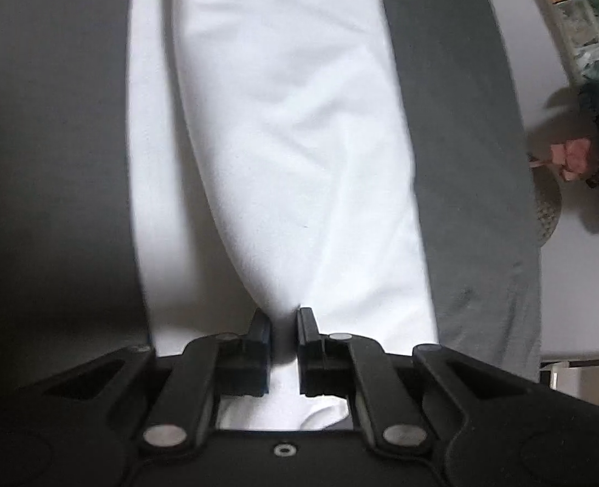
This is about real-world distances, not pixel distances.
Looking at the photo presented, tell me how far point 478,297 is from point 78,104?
1.221 ft

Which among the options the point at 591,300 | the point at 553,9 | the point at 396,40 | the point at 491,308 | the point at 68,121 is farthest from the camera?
the point at 591,300

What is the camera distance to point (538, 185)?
5.208ft

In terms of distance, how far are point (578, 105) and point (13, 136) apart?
1.86 meters

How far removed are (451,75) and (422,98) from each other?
116 millimetres

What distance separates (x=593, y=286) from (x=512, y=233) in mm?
1392

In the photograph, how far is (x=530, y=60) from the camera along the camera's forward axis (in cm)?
115.8

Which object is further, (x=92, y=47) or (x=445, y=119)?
(x=445, y=119)

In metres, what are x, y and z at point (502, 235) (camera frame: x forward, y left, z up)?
(0.459, -0.247, 0.008)

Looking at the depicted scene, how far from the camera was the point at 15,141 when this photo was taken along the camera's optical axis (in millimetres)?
113

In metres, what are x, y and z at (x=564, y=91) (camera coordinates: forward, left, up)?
(1.311, -1.063, 0.587)

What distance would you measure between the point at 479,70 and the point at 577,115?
4.273ft

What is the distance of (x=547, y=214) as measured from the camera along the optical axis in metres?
1.59

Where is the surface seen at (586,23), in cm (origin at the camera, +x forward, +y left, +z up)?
(105.5, -105.0, 77.4)

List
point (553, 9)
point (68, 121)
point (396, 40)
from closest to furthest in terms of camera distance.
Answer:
point (68, 121), point (396, 40), point (553, 9)

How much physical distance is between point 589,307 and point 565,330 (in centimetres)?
14.7

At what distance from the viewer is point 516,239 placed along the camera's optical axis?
1.682ft

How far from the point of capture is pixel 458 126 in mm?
400

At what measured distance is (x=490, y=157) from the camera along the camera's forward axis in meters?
0.47

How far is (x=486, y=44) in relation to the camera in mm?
595

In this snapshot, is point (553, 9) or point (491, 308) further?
point (553, 9)

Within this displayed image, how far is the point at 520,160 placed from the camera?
1.978 feet

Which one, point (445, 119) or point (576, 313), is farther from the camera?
point (576, 313)
